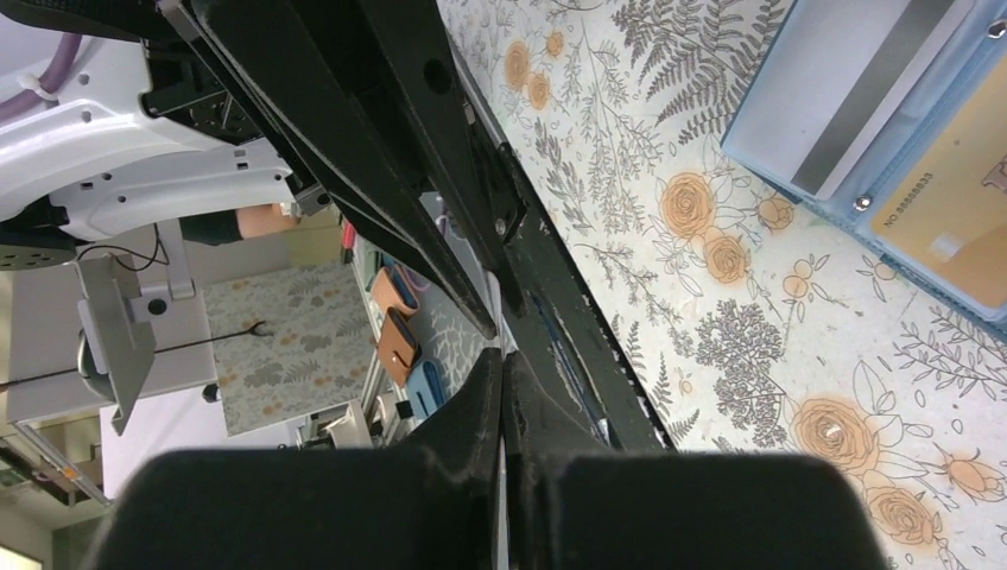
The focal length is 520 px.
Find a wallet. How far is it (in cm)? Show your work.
Location: (393, 293)
Edges: (380, 270), (405, 316)
Size in pixels = sqrt((405 - 380)^2 + (316 - 270)^2) = 52 px
Physical size ≈ 7.4 cm
Depth = focal length * physical size / size in pixels = 520 * 7.4 / 52 = 74.0 cm
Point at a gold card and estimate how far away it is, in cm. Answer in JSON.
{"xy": [942, 216], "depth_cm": 19.6}
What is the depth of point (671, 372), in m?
0.344
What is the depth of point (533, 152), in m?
0.439
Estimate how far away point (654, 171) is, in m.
0.328
